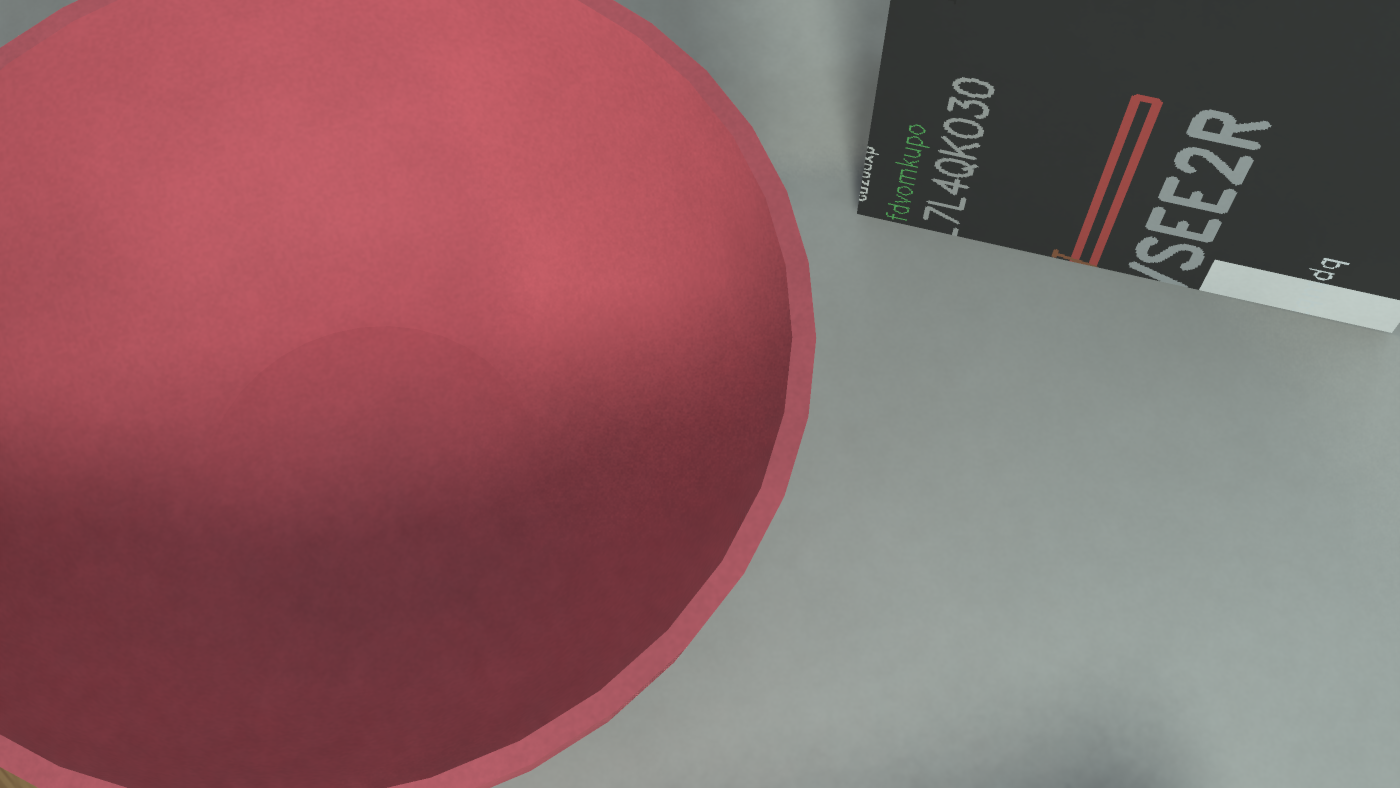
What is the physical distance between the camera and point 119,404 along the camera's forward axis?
0.26 metres

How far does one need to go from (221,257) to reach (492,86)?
0.164 feet

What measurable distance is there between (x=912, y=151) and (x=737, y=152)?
43 millimetres

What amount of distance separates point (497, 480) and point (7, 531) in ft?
0.22

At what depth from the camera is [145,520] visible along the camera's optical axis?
25.4 centimetres

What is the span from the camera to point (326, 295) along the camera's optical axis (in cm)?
27.2

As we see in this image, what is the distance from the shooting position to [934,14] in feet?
0.77

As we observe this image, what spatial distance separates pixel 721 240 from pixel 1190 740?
9.7cm

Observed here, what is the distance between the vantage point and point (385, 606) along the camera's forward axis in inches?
9.83

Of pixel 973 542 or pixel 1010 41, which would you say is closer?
pixel 1010 41

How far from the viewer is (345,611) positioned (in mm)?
249

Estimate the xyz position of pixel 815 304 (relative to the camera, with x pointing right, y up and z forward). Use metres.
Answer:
(0.018, 0.014, 0.277)

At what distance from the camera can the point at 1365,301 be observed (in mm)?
269

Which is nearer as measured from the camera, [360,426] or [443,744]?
[443,744]

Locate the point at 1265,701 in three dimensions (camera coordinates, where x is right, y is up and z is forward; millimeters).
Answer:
(81, -44, 248)

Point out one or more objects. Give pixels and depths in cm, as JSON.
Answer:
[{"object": "bowl", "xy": [373, 384], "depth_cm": 26.6}]

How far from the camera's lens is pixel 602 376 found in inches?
10.31

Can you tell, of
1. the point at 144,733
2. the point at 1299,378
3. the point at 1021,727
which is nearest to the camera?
the point at 144,733
